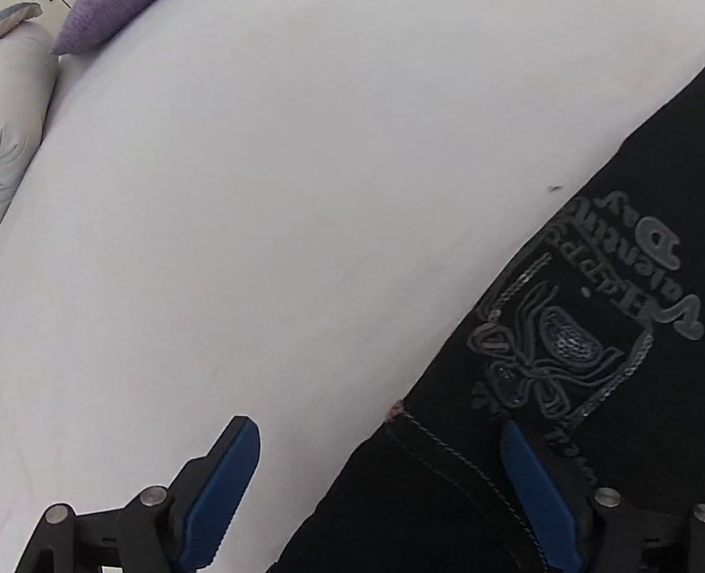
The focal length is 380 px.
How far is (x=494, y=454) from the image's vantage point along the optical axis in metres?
0.119

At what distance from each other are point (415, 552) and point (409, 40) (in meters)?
0.264

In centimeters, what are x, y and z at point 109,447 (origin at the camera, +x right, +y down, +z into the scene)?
(-15.4, 9.5, 18.7)

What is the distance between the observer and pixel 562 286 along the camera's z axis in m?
0.127

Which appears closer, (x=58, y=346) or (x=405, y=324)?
(x=405, y=324)

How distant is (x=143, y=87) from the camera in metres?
0.297

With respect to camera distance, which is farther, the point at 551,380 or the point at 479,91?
the point at 479,91

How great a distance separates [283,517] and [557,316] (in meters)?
0.138

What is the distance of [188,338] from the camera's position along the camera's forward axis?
7.27 inches

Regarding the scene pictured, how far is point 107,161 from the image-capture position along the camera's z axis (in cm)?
27.4

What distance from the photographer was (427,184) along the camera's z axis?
165 mm

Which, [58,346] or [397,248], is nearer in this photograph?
[397,248]

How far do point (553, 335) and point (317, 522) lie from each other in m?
0.121

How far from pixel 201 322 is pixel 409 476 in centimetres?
12.5

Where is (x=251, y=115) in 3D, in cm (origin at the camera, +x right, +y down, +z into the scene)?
(-6.5, -10.8, 22.0)

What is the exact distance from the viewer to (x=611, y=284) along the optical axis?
0.120m

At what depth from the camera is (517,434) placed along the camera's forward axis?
11.0 cm

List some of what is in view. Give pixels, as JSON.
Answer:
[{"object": "pants", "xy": [685, 446]}]
